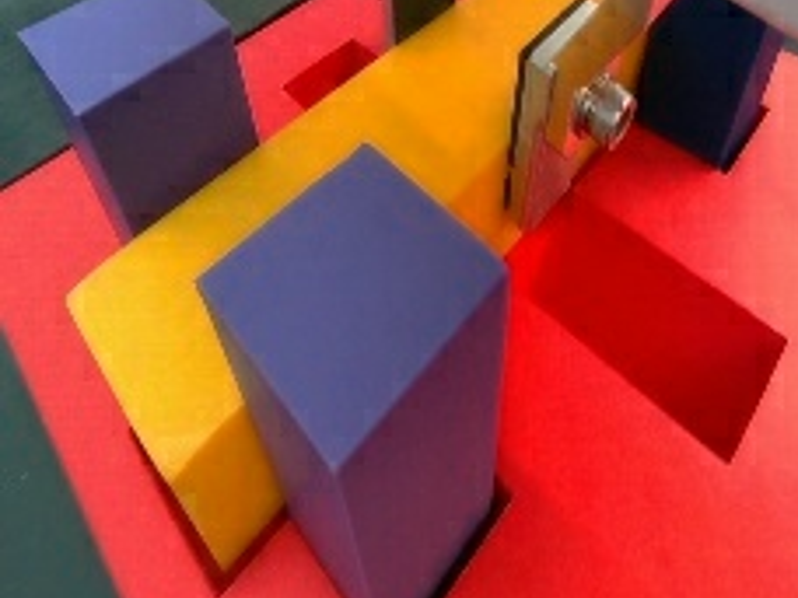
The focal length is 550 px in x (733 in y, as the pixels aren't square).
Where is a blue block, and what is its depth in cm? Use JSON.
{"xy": [362, 326], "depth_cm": 6.9}
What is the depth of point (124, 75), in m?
0.101
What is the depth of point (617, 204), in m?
0.158
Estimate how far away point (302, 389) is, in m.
0.065
